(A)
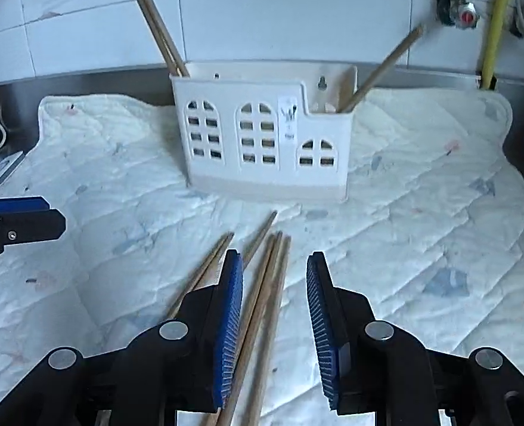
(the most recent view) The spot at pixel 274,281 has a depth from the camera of 31.9cm.
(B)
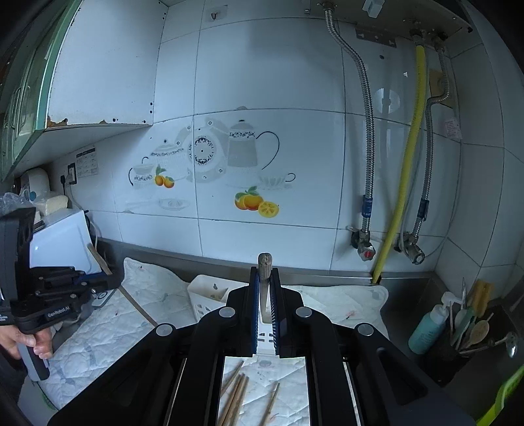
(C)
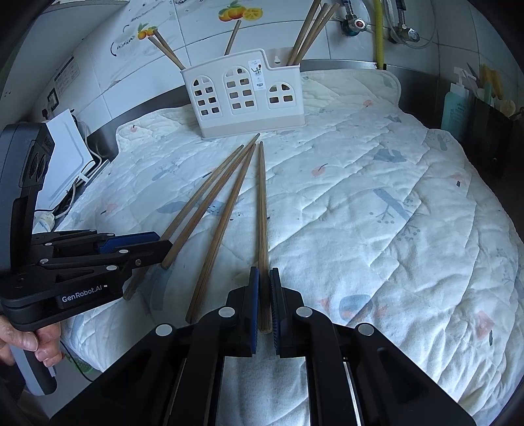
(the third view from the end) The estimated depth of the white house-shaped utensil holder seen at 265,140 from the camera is 37.3cm.
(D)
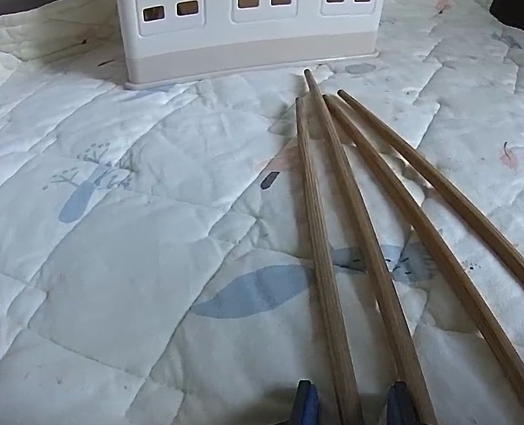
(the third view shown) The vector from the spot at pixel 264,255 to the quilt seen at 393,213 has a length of 11.2cm.
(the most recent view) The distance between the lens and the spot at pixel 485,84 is 27.6cm.
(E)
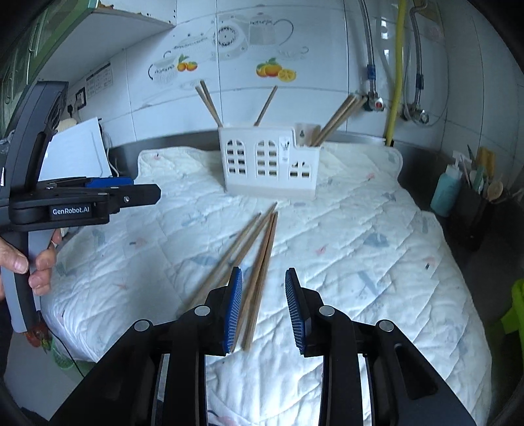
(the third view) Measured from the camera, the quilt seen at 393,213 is 14.1cm away.
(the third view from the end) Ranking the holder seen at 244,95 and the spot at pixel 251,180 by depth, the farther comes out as the holder seen at 244,95.
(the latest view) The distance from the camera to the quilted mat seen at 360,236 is 29.3cm.
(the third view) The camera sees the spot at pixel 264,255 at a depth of 13.8cm.
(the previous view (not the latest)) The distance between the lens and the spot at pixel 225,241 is 16.7cm.
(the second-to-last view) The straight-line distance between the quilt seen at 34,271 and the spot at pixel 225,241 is 8.8cm.
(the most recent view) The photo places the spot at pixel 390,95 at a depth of 36.5cm.
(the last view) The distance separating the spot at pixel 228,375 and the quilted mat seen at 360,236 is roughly 26.7cm.
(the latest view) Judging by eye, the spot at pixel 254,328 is 18.4cm from the camera.
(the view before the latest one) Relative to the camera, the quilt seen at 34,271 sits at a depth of 16.2cm.
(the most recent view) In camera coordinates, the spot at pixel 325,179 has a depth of 46.8cm.
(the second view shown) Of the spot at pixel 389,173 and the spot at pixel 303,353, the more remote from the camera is the spot at pixel 389,173.
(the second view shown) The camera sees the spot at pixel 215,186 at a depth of 44.5cm.
